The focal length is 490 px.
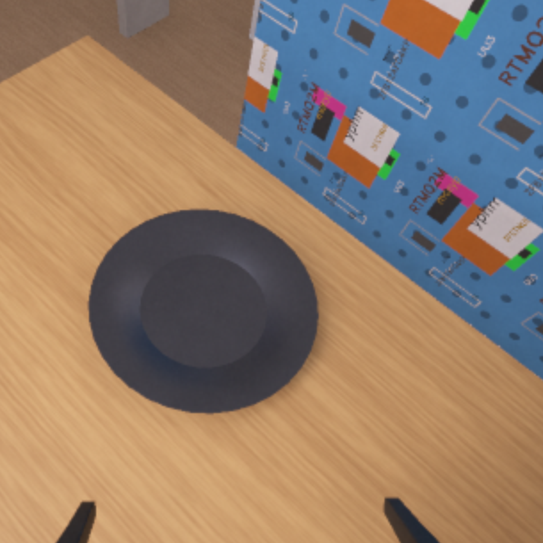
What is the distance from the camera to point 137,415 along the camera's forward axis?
36.0 cm

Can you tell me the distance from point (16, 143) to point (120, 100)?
12.0cm

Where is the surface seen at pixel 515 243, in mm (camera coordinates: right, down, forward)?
(363, -38, 811)

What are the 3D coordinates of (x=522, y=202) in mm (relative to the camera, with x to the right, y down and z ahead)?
(349, -93, 766)

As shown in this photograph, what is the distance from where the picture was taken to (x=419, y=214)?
0.894 m

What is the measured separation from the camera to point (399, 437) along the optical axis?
1.292 ft

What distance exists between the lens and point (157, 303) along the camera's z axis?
1.346ft

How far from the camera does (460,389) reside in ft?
1.401

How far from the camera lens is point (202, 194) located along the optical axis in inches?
19.15

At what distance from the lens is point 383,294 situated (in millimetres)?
463

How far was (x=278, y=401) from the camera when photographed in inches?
15.33
